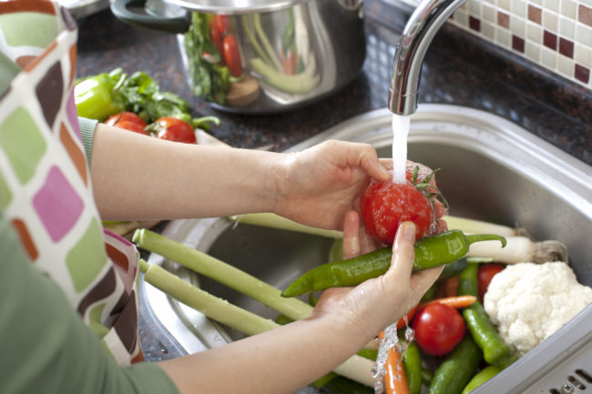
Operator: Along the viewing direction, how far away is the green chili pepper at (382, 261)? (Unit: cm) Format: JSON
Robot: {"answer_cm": 91.5}
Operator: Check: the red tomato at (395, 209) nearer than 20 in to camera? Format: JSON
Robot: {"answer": false}
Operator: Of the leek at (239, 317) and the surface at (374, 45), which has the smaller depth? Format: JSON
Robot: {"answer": "leek at (239, 317)"}
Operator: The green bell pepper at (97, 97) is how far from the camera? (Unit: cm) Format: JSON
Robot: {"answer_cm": 121.8}
